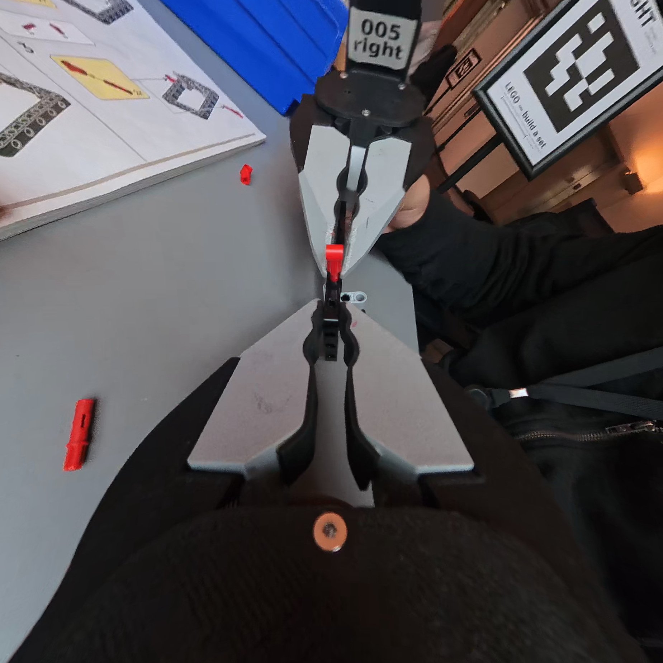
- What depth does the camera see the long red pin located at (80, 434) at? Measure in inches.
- It's roughly 4 inches from the lens.
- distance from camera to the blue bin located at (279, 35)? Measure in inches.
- It's about 11 inches away.
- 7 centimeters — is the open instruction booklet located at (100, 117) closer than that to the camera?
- no
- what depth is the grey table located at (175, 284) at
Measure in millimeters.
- Its depth is about 155 millimeters.
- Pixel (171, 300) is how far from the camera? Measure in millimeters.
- Close to 150 millimeters.
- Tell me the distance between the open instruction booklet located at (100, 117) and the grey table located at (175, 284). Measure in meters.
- They're about 0.11 meters apart.
